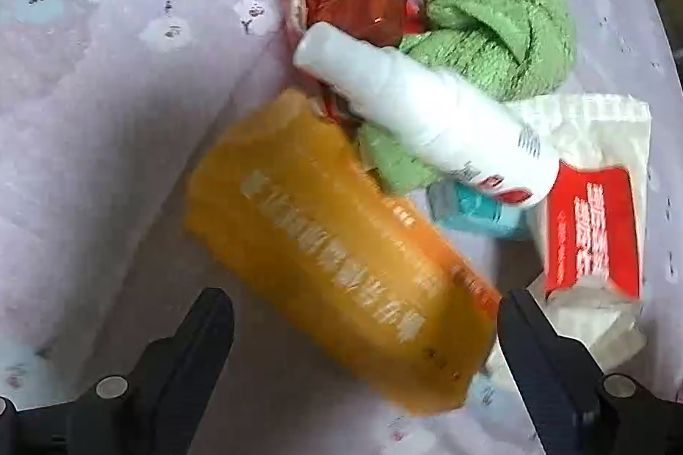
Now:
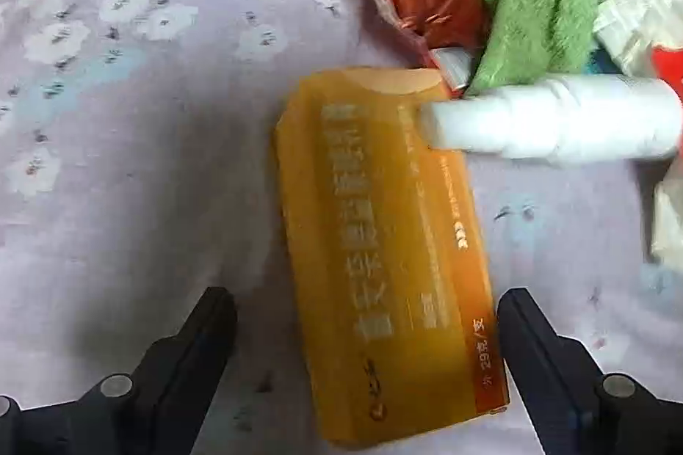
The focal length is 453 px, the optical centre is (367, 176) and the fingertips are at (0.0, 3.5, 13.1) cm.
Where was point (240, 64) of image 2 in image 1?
[139, 47]
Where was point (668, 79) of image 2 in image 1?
[560, 196]
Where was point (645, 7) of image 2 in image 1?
[562, 118]
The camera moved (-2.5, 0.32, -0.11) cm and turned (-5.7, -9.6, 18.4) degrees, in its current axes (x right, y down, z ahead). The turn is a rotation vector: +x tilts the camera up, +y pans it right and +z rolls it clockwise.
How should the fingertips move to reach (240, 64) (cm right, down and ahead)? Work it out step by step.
In image 1: (139, 47)
Lens distortion: too large to triangulate
Estimated depth ≈ 15.3 cm
Right of the camera ≈ -4.5 cm
Down from the camera ≈ -4.0 cm
Offset = (right, down, depth) − fingertips = (-4.5, -4.0, 15.3) − (0.0, 3.5, 13.1) = (-4.5, -7.5, 2.2) cm
If I closed now, would that point be between the fingertips? no
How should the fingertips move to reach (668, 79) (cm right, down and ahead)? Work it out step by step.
In image 1: (560, 196)
Lens distortion: too large to triangulate
Estimated depth ≈ 15.0 cm
Right of the camera ≈ 12.2 cm
Down from the camera ≈ -3.9 cm
Offset = (right, down, depth) − fingertips = (12.2, -3.9, 15.0) − (0.0, 3.5, 13.1) = (12.2, -7.4, 1.9) cm
If I closed now, would that point be between the fingertips? no
